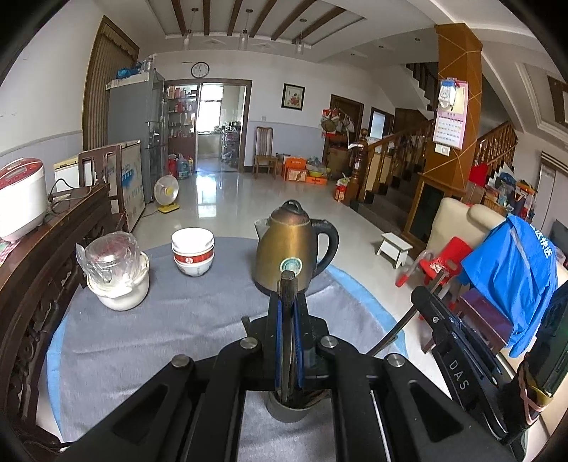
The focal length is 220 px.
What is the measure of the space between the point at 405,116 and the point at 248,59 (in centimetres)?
387.2

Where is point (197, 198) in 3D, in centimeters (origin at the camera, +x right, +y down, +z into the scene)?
(-120.6, -63.5, 286.9)

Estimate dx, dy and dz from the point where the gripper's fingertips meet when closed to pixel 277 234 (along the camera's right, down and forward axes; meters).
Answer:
(-0.012, -0.054, 0.352)

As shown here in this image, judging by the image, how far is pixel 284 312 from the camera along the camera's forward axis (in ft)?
0.40

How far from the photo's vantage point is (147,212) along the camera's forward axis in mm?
2275

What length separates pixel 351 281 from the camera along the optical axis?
2.065 feet

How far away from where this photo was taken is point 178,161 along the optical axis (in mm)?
3485

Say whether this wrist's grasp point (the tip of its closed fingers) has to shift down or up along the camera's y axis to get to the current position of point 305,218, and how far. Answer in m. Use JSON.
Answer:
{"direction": "up", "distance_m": 0.093}

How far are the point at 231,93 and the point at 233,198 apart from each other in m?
2.51

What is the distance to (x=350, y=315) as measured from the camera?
505mm

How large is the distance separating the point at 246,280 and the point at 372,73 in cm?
568.4

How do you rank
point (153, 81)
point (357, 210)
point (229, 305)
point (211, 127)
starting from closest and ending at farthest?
point (229, 305) < point (153, 81) < point (357, 210) < point (211, 127)

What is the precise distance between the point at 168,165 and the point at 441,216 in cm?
410.7

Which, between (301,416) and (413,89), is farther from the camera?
(413,89)

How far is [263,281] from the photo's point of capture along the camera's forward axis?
0.53 metres

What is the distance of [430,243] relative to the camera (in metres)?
1.58

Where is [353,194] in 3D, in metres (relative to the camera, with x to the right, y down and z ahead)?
(1.070, -0.746, 3.177)

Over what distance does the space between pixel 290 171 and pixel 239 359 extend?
167.19 inches

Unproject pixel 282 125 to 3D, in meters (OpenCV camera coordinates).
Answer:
(-0.013, -2.492, 4.139)

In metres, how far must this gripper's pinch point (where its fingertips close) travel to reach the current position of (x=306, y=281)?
0.42

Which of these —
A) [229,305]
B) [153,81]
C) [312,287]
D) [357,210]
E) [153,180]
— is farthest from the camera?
[357,210]

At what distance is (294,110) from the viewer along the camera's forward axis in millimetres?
4040

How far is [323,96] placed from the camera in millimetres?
3981

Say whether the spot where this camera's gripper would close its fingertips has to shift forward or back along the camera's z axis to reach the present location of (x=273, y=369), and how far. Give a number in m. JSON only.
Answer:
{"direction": "back", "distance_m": 0.058}

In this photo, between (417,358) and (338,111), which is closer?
(417,358)

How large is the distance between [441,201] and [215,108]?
4277 millimetres

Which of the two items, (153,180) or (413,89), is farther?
(413,89)
